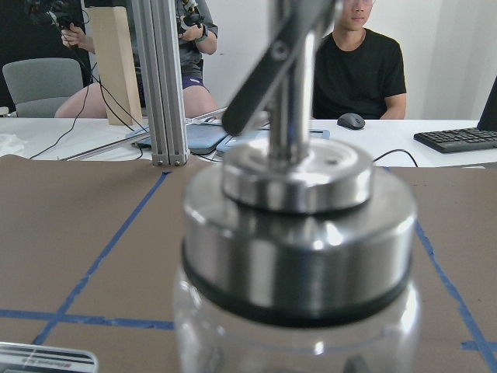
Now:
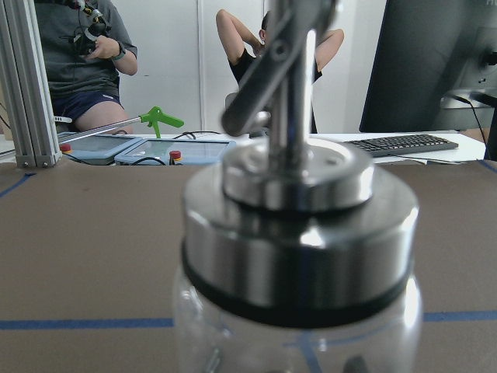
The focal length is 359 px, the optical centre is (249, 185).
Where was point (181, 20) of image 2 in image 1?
out of view
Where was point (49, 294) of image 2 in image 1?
hidden
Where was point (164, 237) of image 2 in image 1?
hidden
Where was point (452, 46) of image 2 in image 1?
out of view
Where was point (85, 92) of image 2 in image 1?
hidden
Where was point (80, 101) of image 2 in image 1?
hidden
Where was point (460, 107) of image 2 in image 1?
out of view
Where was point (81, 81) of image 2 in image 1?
hidden
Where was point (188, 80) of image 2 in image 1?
hidden
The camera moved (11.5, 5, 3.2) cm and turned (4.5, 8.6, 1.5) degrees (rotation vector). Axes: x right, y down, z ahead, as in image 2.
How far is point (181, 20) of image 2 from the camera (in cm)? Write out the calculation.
Match in image 1: out of view, so can't triangulate
Depth by eye ≈ 230.5 cm
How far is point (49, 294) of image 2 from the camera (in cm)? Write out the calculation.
Match in image 1: hidden, so can't triangulate
Depth by eye ≈ 31.6 cm
